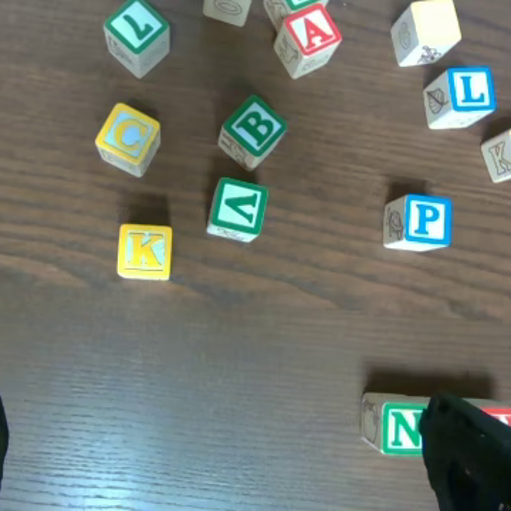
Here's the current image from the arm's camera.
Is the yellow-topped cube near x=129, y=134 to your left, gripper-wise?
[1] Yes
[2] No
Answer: [1]
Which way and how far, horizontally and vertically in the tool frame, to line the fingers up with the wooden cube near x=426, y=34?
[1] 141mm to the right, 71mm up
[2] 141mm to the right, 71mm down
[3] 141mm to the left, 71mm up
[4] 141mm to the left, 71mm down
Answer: [1]
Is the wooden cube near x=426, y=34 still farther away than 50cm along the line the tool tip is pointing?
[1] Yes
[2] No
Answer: [2]
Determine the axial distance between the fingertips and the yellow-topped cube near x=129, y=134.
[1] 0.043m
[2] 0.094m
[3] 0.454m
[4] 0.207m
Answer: [4]
